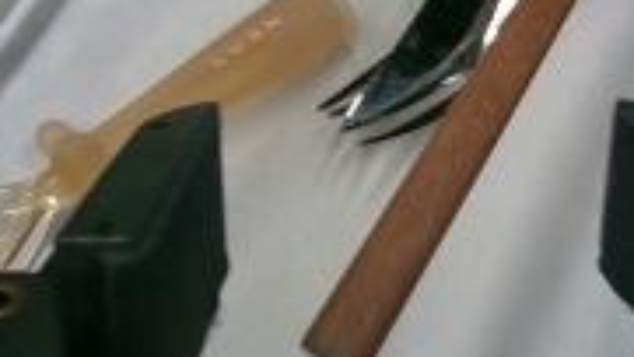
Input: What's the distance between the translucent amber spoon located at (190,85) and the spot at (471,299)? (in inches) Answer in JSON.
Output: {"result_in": 3.2}
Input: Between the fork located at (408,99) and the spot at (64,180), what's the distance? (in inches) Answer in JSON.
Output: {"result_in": 3.2}
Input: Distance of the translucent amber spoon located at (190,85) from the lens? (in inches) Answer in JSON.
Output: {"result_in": 7.1}
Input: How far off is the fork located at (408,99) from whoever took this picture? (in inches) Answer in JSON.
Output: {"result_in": 7.2}
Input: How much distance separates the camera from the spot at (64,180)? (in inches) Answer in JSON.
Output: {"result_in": 6.9}
